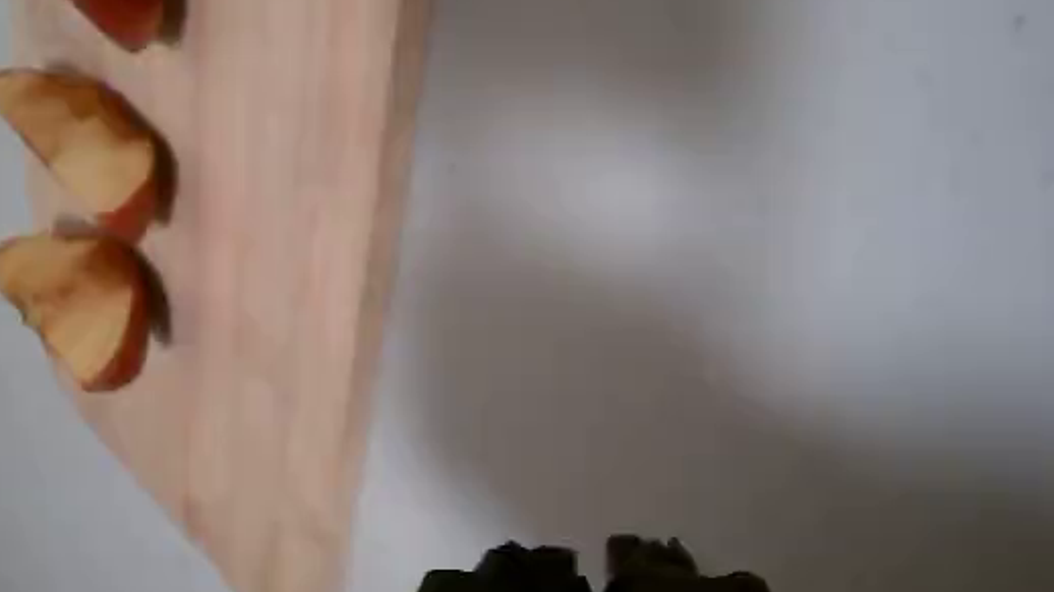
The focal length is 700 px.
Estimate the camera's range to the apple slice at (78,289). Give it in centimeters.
About 14.4 centimeters.
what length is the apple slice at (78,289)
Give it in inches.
About 1.5 inches.
